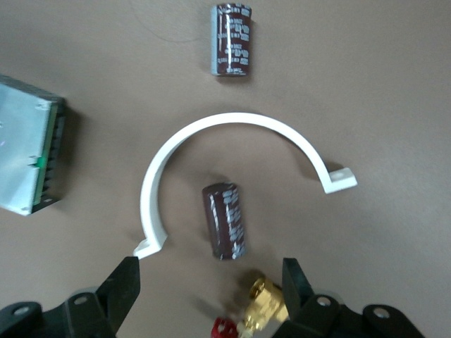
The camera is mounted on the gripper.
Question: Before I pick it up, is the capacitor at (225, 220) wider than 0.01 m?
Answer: Yes

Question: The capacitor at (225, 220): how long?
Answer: At full length, the capacitor at (225, 220) measures close to 0.066 m.

